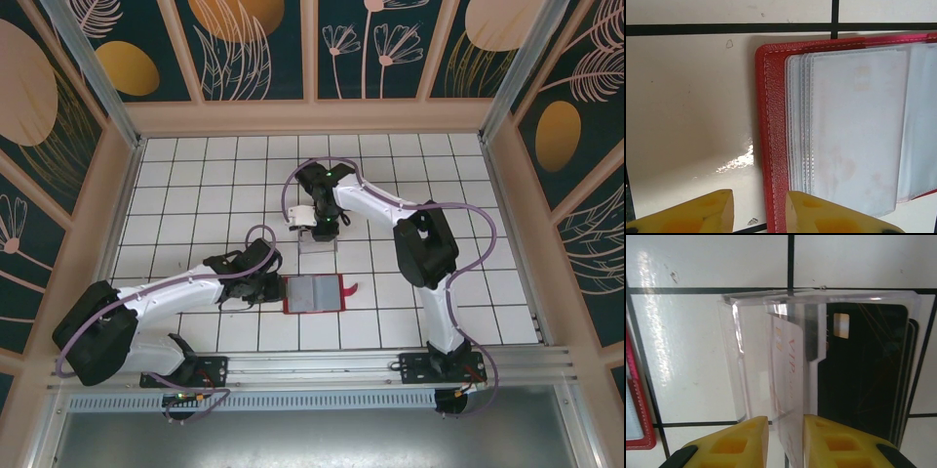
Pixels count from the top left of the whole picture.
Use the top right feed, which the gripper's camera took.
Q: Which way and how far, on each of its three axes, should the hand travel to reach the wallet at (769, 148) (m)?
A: right 0.005 / up 0.004 / forward 0.029
